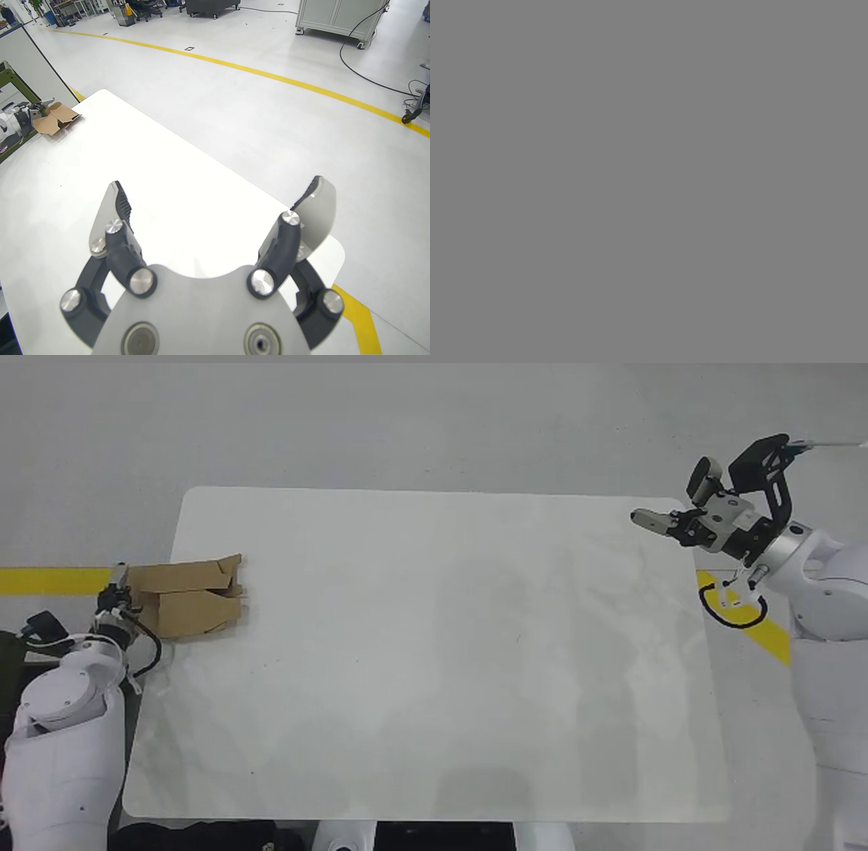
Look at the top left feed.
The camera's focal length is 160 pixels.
[request] Let me know the depth of the carton at x=56, y=119. In metres, please.
[reply] 0.54 meters
[request] At what distance from the camera does the spot at pixel x=295, y=35 appear, in metres?
[reply] 2.28 meters
[request] The spot at pixel x=221, y=19 is further than the spot at pixel x=291, y=258 by how much, in metres?
[reply] 2.81 meters
[request] Say how far the carton at x=56, y=119 is from the spot at pixel x=221, y=19. In metres, please.
[reply] 3.55 meters
[request] Distance of the spot at pixel x=314, y=282 from the lens, in metres?
[reply] 0.07 meters
[request] The spot at pixel x=57, y=190 — depth, in metres?
[reply] 0.43 meters
